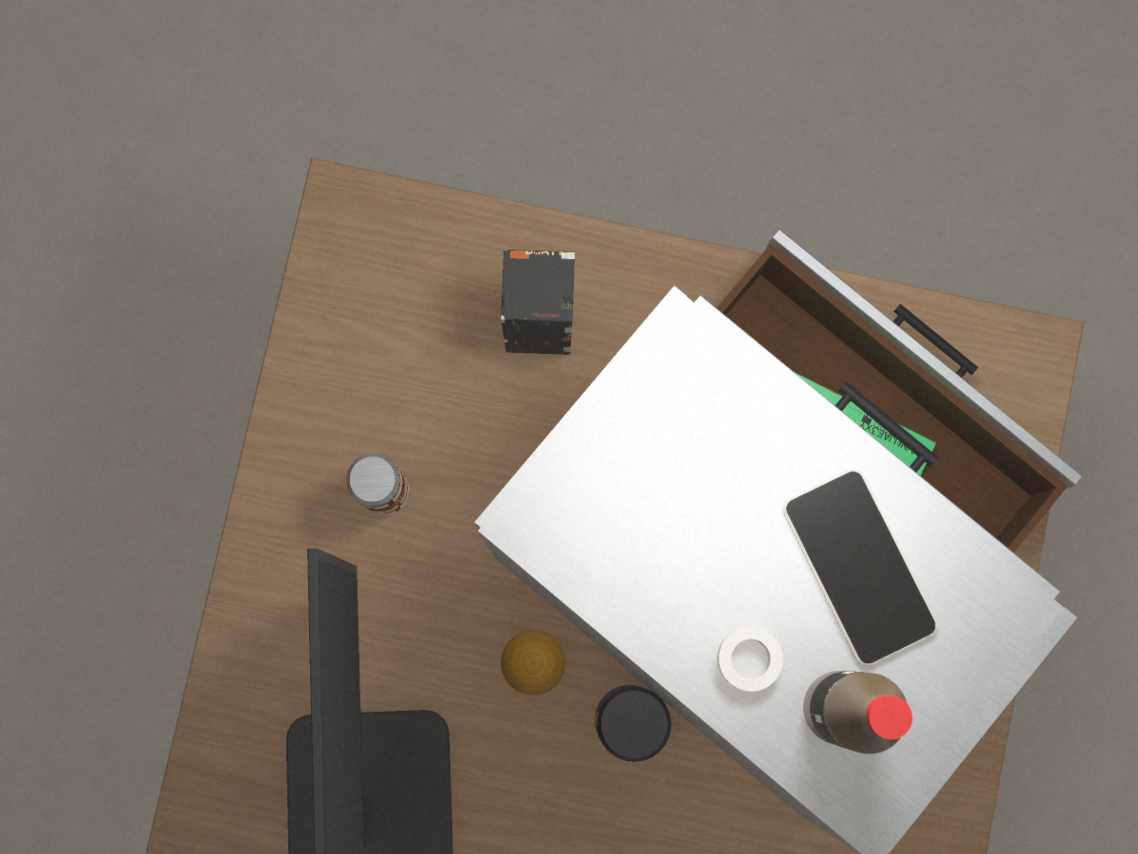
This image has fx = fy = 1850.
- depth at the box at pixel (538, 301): 1.80 m
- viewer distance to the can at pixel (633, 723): 1.84 m
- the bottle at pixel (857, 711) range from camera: 1.33 m
